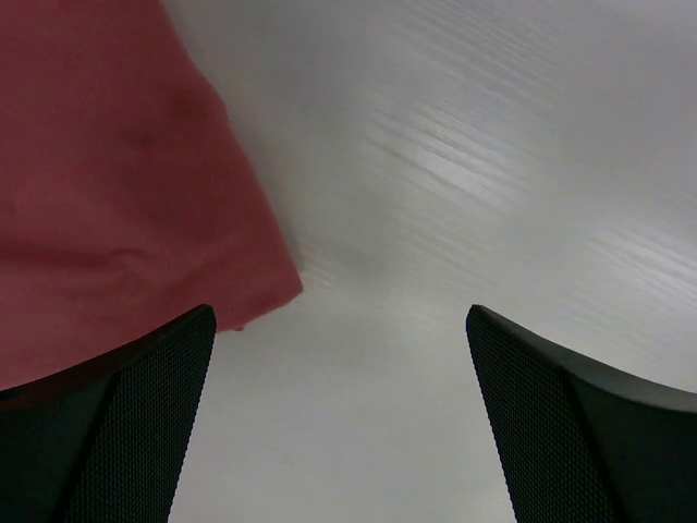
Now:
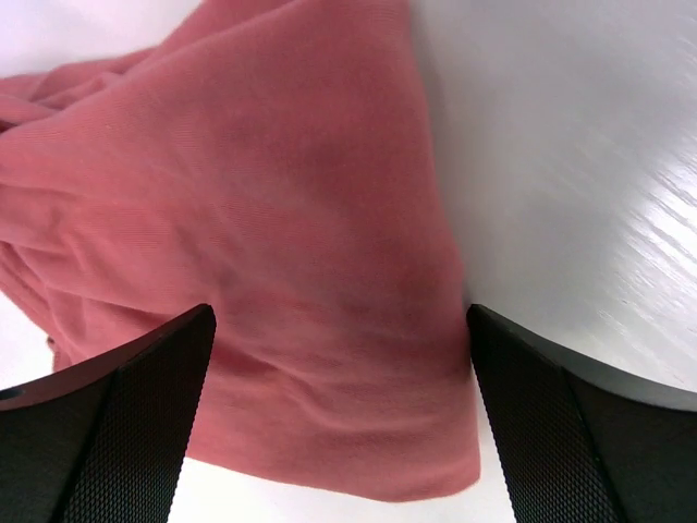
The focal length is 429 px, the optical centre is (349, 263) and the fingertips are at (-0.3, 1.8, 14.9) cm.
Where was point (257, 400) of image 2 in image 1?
[97, 289]
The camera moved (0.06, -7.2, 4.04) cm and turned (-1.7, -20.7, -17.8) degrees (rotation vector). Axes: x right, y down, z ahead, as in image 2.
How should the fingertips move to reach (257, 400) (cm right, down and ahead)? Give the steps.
Same point in image 1: (97, 289)
Lens distortion: small
Corrected for the turn = (97, 289) rotated by (1.7, 20.7, 17.8) degrees = (279, 228)
Shift in y = 228 - 400 = -172 px
Pixels from centre = 228 - 263 = -35 px
Depth = (focal length * move down - pixels from centre * move ahead) / shift = (429 * (-7.2) - (-35) * 4.04) / (-172) = (-3088.8 - (-141.4)) / (-172) = -2947.4 / (-172) = 17.1 cm
Right of the camera = (x - centre x) * depth / focal length = (257 - 349) * 17.1 / 429 = -3.7 cm
Down from the camera = (y - centre y) * depth / focal length = (400 - 263) * 17.1 / 429 = 5.5 cm
From the fingertips = (right, down, depth) - fingertips = (-3.7, 5.5, 17.1) - (-0.3, 1.8, 14.9) = (-3.4, 3.7, 2.2) cm
If I closed now, would that point be between the fingertips? no
